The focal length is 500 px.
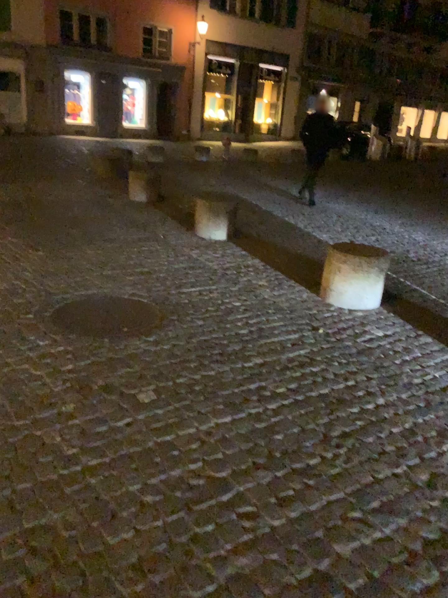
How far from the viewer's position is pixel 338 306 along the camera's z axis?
394 centimetres

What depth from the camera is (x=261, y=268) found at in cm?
479

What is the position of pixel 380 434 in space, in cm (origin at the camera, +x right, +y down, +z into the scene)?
(75, 68, 237)

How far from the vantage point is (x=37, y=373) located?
260 cm

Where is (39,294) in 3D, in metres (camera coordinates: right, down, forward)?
(-1.34, 0.01, 3.62)

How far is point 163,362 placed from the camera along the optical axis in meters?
2.83

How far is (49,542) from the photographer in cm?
163

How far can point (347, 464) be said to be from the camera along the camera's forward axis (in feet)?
6.98

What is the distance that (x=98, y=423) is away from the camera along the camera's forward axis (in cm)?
225

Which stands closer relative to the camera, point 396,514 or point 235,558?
point 235,558

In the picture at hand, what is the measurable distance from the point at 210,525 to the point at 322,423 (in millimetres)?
878

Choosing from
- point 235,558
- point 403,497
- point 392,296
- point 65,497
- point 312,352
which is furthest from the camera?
point 392,296

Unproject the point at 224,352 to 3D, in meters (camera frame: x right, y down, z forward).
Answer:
(0.01, 0.36, 3.01)

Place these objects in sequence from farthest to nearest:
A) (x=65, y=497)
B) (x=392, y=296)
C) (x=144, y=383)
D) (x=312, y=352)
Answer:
1. (x=392, y=296)
2. (x=312, y=352)
3. (x=144, y=383)
4. (x=65, y=497)

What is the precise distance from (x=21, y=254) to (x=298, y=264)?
8.49 ft

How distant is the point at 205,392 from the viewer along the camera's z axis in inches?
101

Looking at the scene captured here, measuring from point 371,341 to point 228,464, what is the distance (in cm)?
171

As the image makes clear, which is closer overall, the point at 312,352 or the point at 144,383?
the point at 144,383

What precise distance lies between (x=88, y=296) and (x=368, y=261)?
214 centimetres

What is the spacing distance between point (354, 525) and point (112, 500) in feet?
2.91

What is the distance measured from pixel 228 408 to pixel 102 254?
2.68 meters

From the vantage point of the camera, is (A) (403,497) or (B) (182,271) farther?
(B) (182,271)

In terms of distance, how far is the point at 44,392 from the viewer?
2441 millimetres
